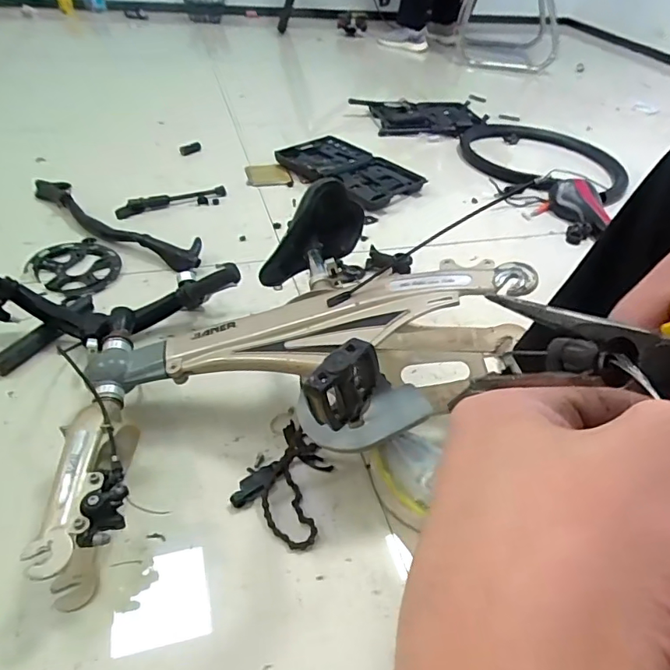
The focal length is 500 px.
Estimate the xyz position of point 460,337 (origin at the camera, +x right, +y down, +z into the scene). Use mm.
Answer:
(176, 4, 704)

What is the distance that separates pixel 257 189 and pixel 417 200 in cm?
43.4

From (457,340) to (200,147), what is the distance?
3.634 ft

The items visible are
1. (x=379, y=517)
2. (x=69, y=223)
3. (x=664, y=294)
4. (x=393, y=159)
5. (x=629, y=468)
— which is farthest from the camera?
(x=393, y=159)

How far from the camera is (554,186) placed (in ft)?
4.673

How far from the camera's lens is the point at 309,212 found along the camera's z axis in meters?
0.802

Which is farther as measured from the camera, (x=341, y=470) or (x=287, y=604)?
(x=341, y=470)

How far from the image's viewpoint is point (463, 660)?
6.8 cm

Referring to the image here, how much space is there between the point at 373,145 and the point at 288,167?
1.370ft

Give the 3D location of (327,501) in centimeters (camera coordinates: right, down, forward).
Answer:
(-1.0, 22.3, 67.3)

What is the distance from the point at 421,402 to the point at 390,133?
4.611ft

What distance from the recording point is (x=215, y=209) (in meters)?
1.224

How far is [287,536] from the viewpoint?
634mm

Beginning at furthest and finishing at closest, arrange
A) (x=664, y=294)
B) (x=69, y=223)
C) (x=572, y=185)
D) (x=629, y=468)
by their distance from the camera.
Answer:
(x=572, y=185) → (x=69, y=223) → (x=664, y=294) → (x=629, y=468)

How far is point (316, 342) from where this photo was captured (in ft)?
2.156

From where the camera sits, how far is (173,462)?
70.7cm

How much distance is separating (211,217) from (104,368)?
583 mm

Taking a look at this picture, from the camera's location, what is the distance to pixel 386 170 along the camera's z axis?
1.456 metres

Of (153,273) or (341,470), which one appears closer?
(341,470)

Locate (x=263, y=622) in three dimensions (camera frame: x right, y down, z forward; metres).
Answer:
(-0.080, 0.322, 0.563)

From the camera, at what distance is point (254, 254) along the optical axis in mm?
1116

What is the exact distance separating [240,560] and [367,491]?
0.189 metres

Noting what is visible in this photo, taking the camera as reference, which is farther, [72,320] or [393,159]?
[393,159]
